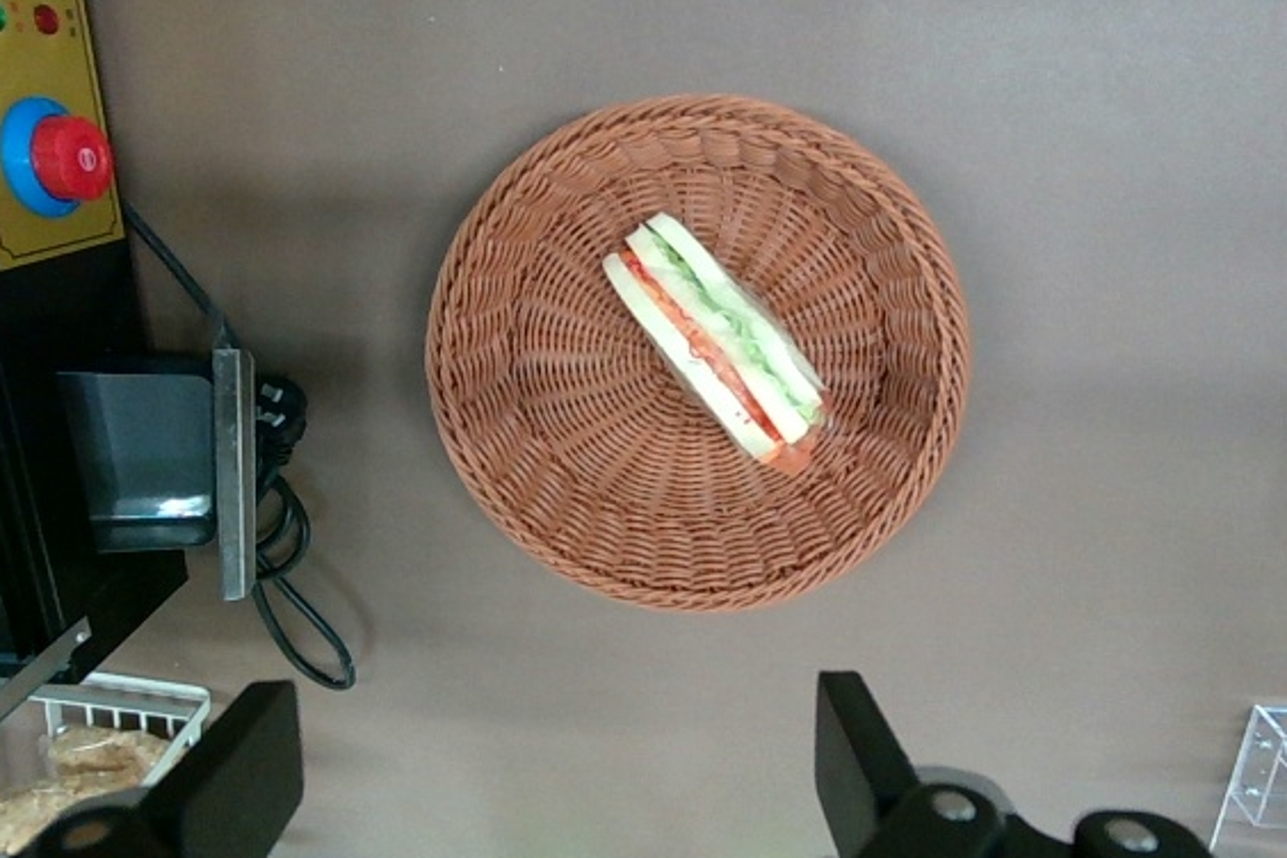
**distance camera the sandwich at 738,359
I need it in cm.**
42.1

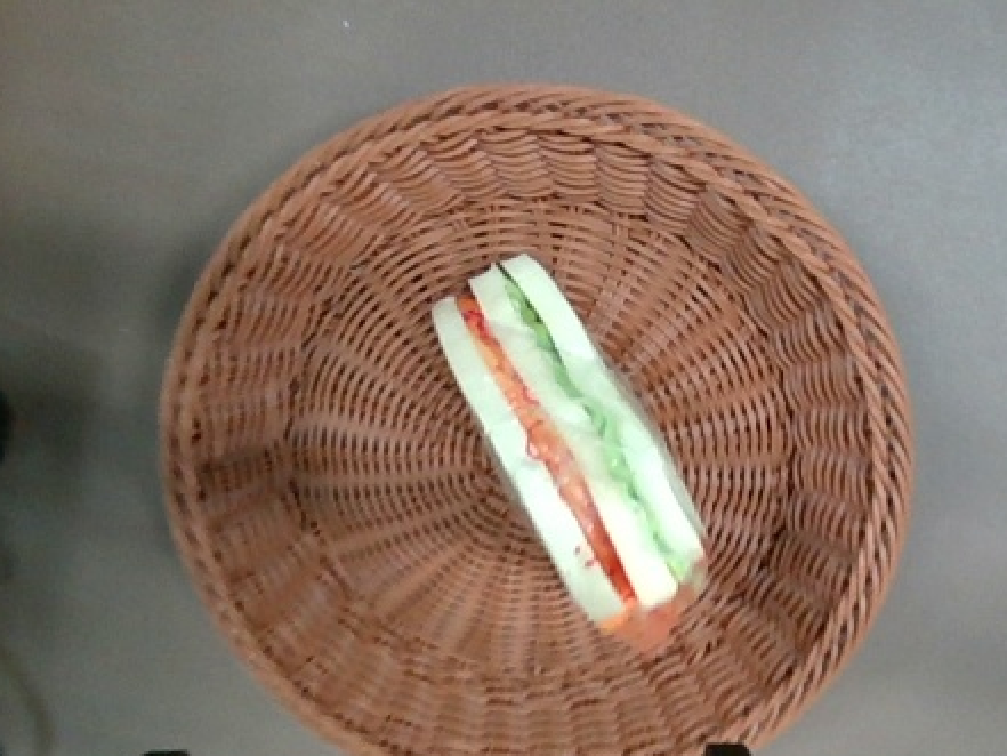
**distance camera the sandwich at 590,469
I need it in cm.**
28.8

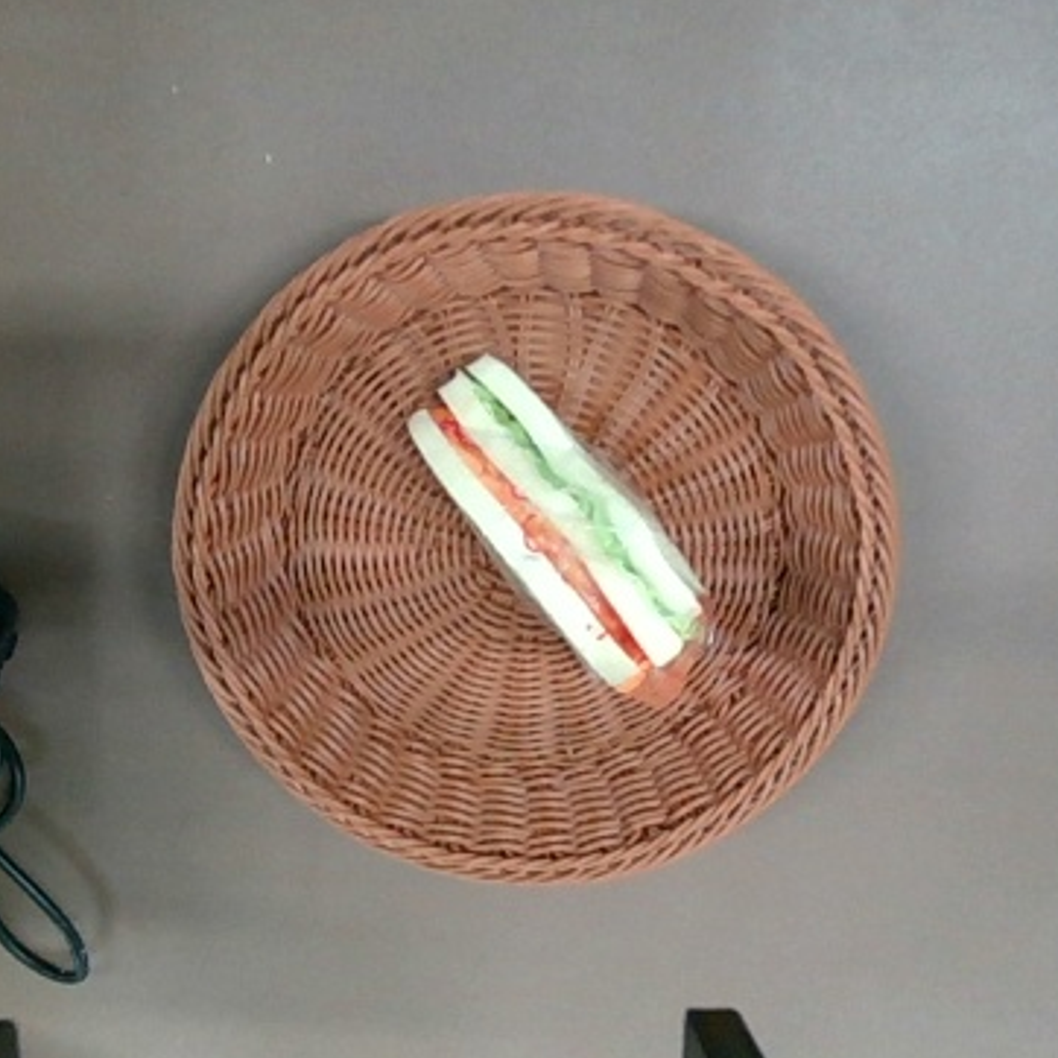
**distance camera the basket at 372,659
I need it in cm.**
52.4

